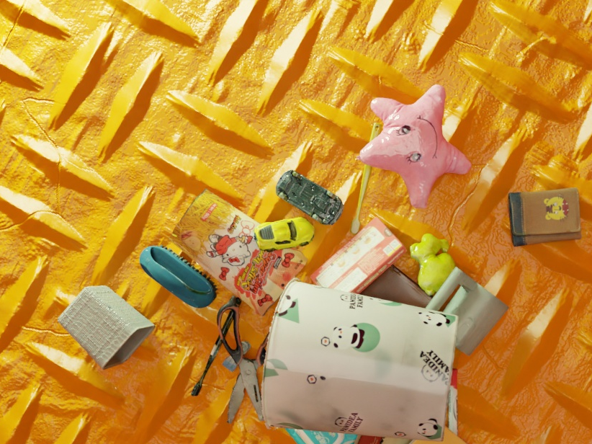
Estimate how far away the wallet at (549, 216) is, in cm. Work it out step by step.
Edge pixels: (509, 218), (580, 218)
Real size across the line of sight: about 11.7 cm
Size in the image = 580 - 509 = 71 px
Focal length: about 660 px
Distance = focal length * real size / size in the image = 660 * 11.7 / 71 = 108.8 cm
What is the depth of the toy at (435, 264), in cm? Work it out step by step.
Edge pixels: (423, 234), (437, 291)
Real size across the line of sight: about 9.6 cm
Size in the image = sqrt((437 - 423)^2 + (291 - 234)^2) = 59 px
Distance = focal length * real size / size in the image = 660 * 9.6 / 59 = 107.4 cm
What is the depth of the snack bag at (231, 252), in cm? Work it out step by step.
Edge pixels: (186, 210), (284, 288)
Real size across the line of sight: about 20.8 cm
Size in the image = sqrt((284 - 186)^2 + (288 - 210)^2) = 125 px
Distance = focal length * real size / size in the image = 660 * 20.8 / 125 = 109.8 cm
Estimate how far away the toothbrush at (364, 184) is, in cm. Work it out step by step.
Edge pixels: (376, 122), (354, 234)
Real size across the line of sight: about 19.1 cm
Size in the image = sqrt((376 - 354)^2 + (234 - 122)^2) = 114 px
Distance = focal length * real size / size in the image = 660 * 19.1 / 114 = 110.6 cm
